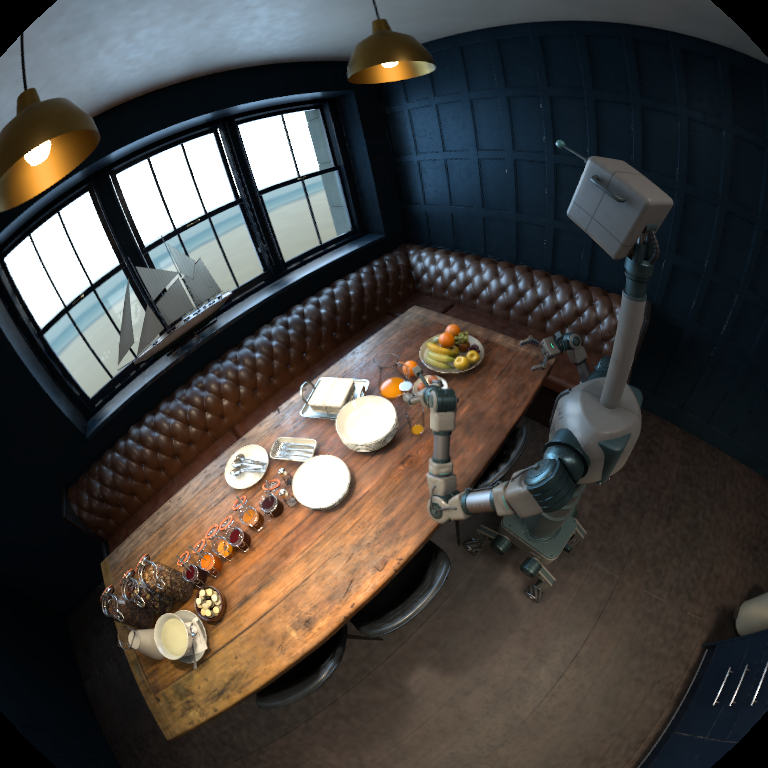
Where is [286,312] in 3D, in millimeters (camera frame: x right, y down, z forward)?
(-692, -508, 2042)

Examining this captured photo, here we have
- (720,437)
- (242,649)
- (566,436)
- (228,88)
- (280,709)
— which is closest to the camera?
(566,436)

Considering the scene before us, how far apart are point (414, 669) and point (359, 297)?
94.30 inches

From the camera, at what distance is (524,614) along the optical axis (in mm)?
1125

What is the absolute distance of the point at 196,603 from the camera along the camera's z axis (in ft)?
2.45

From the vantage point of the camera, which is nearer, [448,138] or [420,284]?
[448,138]

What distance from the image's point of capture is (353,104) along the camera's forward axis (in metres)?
1.62

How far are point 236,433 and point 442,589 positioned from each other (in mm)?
1540

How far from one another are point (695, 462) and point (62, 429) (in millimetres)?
4261

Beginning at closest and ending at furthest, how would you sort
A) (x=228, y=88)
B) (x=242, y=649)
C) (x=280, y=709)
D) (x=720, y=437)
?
(x=242, y=649)
(x=280, y=709)
(x=228, y=88)
(x=720, y=437)

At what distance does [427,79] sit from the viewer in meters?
1.35

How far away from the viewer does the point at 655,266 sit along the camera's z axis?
1221 mm

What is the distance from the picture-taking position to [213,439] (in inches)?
67.42

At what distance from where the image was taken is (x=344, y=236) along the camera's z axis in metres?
2.39

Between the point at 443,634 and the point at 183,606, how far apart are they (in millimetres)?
1211

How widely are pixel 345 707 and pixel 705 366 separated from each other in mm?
2952

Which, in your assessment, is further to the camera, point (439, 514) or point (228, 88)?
point (228, 88)

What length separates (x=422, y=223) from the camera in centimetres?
236.9

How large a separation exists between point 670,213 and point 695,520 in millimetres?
1898

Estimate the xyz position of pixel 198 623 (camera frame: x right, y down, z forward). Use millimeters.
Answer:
(-663, 856, 700)

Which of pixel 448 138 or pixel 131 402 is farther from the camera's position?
pixel 448 138

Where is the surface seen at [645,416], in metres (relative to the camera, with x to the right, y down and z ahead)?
(2.036, 0.253, 1.740)

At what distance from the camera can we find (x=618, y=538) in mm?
1240
